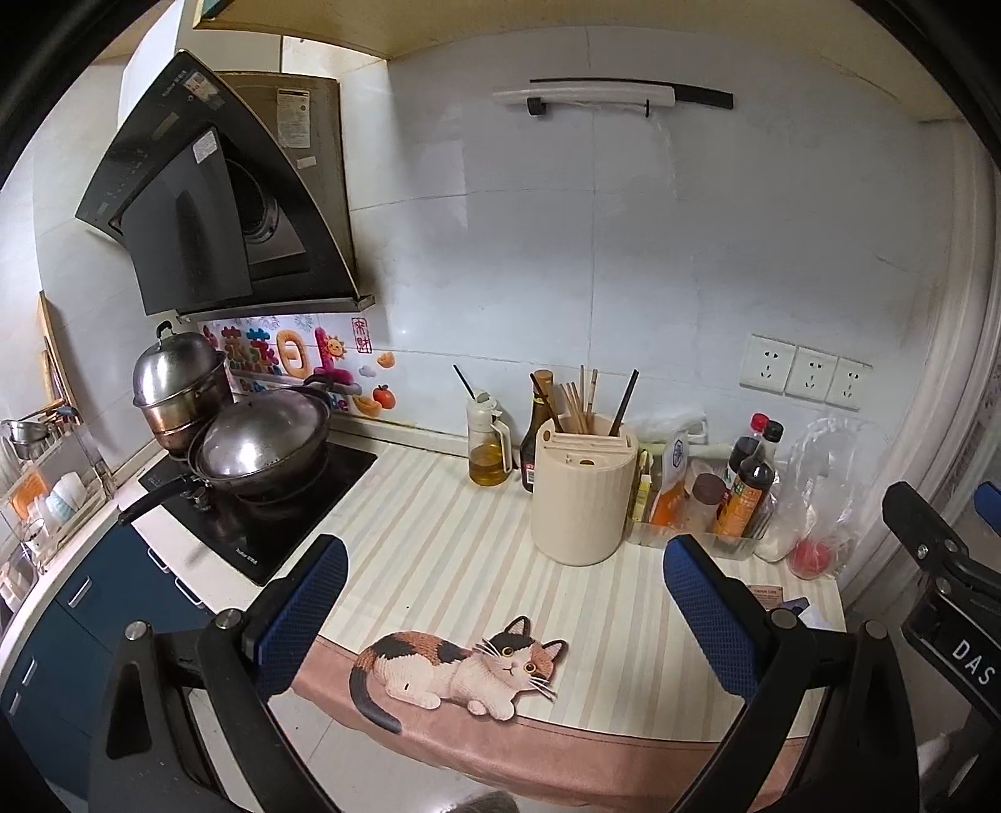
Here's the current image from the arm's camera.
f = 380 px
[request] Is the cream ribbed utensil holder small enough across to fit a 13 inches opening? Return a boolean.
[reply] true
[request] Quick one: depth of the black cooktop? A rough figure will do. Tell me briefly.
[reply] 23 inches, roughly.
